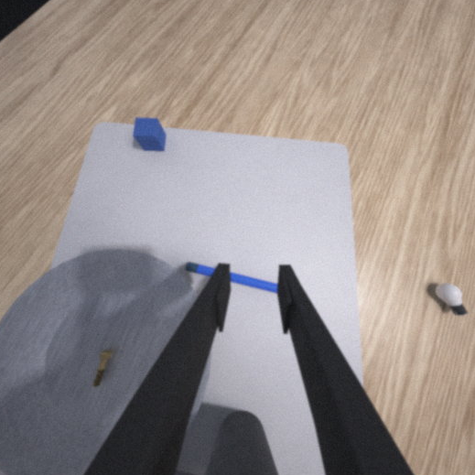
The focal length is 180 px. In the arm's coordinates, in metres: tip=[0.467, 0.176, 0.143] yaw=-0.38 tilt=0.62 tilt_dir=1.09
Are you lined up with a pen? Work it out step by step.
Pen: at (234, 277)
Spot straight below the gripper: (248, 278)
Gap right in the picture: about -0.017 m
Gap up in the picture: about 0.001 m
Picture right, in the arm's axes = (cos(yaw), sin(yaw)) = (cos(-0.38), sin(-0.38)) = (0.929, -0.371)
Picture up, in the arm's axes = (-sin(yaw), cos(yaw)) = (0.371, 0.929)
Move = gap right * picture right + gap up * picture up = -0.017 * (0.929, -0.371) + 0.001 * (0.371, 0.929) = (-0.015, 0.007) m
New position = tip + move = (0.467, 0.176) + (-0.015, 0.007) = (0.452, 0.183) m
Length of the move = sqrt((-0.015)^2 + 0.007^2) = 0.017 m
Lined up (within 0.02 m)? 0.017 < 0.02, so yes
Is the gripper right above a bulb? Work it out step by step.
Bulb: at (451, 297)
Spot straight below the gripper: (248, 278)
Gap right in the picture: about 0.227 m
Gap up in the picture: about -0.016 m
Picture right, in the arm's axes = (cos(yaw), sin(yaw)) = (cos(-0.38), sin(-0.38)) = (0.929, -0.371)
Picture up, in the arm's axes = (-sin(yaw), cos(yaw)) = (0.371, 0.929)
Move = gap right * picture right + gap up * picture up = 0.227 * (0.929, -0.371) + (-0.016) * (0.371, 0.929) = (0.205, -0.099) m
New position = tip + move = (0.467, 0.176) + (0.205, -0.099) = (0.672, 0.077) m
Length of the move = sqrt(0.205^2 + (-0.099)^2) = 0.228 m
Lined up (within 0.02 m)? 0.228 >= 0.02, so no
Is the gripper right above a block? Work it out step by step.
Block: at (149, 134)
Spot straight below the gripper: (248, 278)
Gap right in the picture: about -0.126 m
Gap up in the picture: about 0.169 m
Picture right, in the arm's axes = (cos(yaw), sin(yaw)) = (cos(-0.38), sin(-0.38)) = (0.929, -0.371)
Picture up, in the arm's axes = (-sin(yaw), cos(yaw)) = (0.371, 0.929)
Move = gap right * picture right + gap up * picture up = -0.126 * (0.929, -0.371) + 0.169 * (0.371, 0.929) = (-0.054, 0.204) m
New position = tip + move = (0.467, 0.176) + (-0.054, 0.204) = (0.413, 0.380) m
Length of the move = sqrt((-0.054)^2 + 0.204^2) = 0.211 m
Lined up (within 0.02 m)? 0.211 >= 0.02, so no
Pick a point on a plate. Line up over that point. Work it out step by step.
Plate: at (65, 361)
Spot straight below the gripper: (248, 278)
Gap right in the picture: about -0.184 m
Gap up in the picture: about -0.086 m
Picture right, in the arm's axes = (cos(yaw), sin(yaw)) = (cos(-0.38), sin(-0.38)) = (0.929, -0.371)
Picture up, in the arm's axes = (-sin(yaw), cos(yaw)) = (0.371, 0.929)
Move = gap right * picture right + gap up * picture up = -0.184 * (0.929, -0.371) + (-0.086) * (0.371, 0.929) = (-0.203, -0.012) m
New position = tip + move = (0.467, 0.176) + (-0.203, -0.012) = (0.264, 0.164) m
Length of the move = sqrt((-0.203)^2 + (-0.012)^2) = 0.203 m
Lined up to begin with (within 0.02 m)? 0.203 >= 0.02, so no
